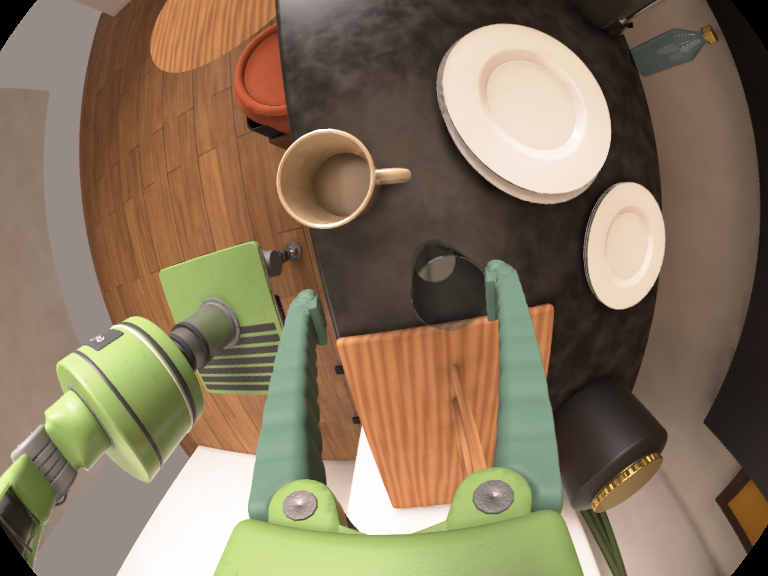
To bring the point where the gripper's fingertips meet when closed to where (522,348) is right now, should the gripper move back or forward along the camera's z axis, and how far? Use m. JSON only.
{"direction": "back", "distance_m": 0.132}

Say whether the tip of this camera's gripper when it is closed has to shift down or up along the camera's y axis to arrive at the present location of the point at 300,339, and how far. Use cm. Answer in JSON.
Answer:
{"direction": "down", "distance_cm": 2.3}

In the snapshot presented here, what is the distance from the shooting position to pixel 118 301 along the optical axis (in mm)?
1494

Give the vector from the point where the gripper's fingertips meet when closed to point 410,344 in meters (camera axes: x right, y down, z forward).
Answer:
(0.023, 0.076, 0.162)

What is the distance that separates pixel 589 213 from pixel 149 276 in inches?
87.82

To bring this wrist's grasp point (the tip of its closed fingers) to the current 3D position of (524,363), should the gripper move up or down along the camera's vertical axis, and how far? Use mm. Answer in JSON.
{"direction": "down", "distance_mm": 22}

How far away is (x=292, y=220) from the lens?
125.0 centimetres

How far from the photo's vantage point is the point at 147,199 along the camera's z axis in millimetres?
1233

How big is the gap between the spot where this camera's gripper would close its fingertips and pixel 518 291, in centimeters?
10.1

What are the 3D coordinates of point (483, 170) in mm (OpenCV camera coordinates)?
(123, -146, 300)

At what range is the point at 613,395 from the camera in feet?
1.206

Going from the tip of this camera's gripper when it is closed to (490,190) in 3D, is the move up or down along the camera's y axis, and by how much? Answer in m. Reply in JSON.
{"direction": "up", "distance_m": 0.141}

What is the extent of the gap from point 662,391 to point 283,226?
2.472m

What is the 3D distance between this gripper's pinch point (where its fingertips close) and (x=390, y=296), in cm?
16.0

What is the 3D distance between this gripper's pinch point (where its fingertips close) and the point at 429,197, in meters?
0.177

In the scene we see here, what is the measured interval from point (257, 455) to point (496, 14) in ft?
1.818

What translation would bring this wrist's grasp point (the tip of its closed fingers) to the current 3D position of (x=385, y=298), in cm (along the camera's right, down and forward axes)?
(-1.4, 0.8, 16.1)

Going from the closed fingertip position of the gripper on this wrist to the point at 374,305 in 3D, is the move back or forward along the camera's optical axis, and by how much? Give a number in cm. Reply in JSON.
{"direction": "forward", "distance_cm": 16.6}

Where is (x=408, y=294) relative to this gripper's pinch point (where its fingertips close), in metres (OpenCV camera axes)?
(0.019, 0.002, 0.158)

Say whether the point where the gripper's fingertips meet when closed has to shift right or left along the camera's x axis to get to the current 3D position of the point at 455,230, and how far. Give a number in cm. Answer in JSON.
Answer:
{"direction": "right", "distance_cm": 8.2}
